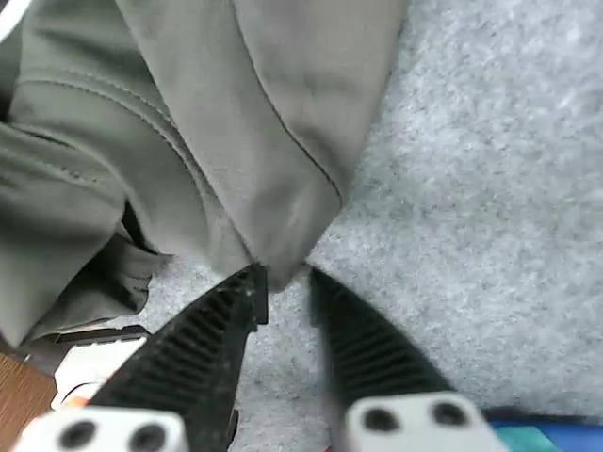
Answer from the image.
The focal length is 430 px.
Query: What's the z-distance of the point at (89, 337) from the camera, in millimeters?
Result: Looks like 232 mm.
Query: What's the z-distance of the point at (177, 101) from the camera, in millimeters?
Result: Looks like 140 mm.
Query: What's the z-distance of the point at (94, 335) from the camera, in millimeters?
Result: Looks like 231 mm.
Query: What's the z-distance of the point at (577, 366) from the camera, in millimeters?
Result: Looks like 204 mm.
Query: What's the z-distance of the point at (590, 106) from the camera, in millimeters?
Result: Looks like 132 mm.
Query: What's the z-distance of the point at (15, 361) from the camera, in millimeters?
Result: Looks like 252 mm.
